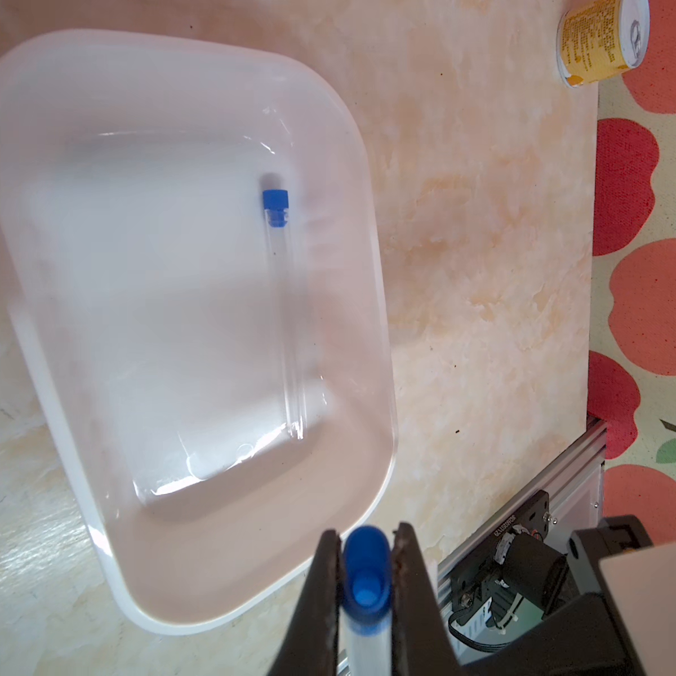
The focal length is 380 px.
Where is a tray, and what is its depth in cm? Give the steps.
Location: (172, 70)
Opposite edges: (126, 32), (287, 583)
Span in pixels = √((287 − 126)² + (583 − 32)²) = 574 px
Real span ≈ 24.9 cm
Distance = focal length × real span ÷ span in pixels = 380 × 24.9 ÷ 574 = 16.5 cm
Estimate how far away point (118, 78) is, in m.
0.150
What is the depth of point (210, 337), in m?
0.229
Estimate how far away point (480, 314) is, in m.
0.396
